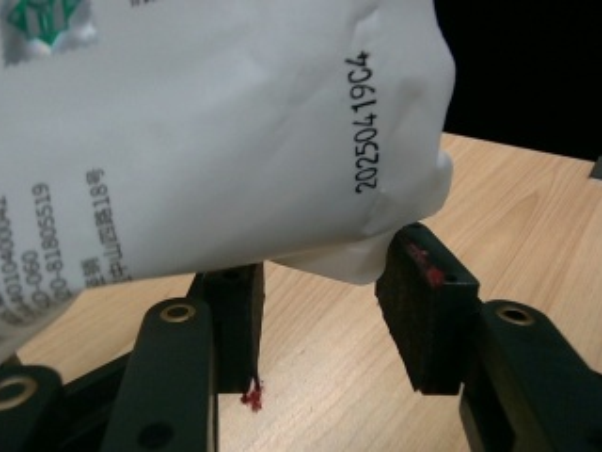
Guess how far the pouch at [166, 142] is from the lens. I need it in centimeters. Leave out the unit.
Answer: 5.2
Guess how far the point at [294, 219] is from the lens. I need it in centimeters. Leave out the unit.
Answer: 6.1
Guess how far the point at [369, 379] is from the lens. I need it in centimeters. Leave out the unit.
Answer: 18.7
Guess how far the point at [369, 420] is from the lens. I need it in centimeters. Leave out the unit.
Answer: 17.0
